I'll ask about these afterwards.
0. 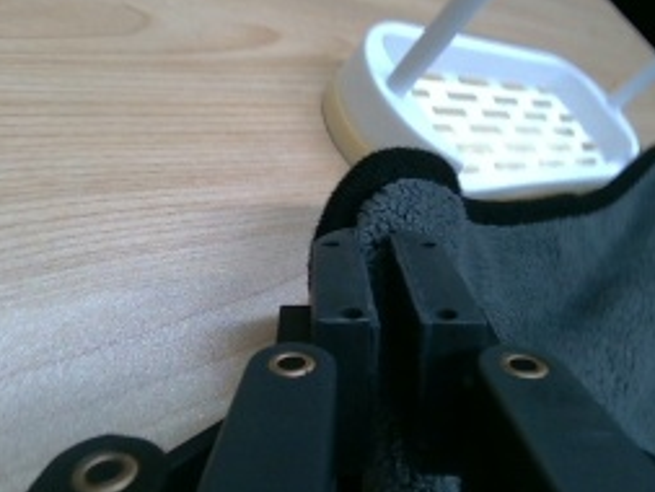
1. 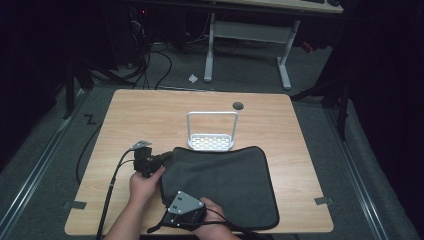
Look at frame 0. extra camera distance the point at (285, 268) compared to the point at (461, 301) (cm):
7
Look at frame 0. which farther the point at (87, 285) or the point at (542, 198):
point at (542, 198)
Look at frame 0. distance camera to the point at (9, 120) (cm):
13
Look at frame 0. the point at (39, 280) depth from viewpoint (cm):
11
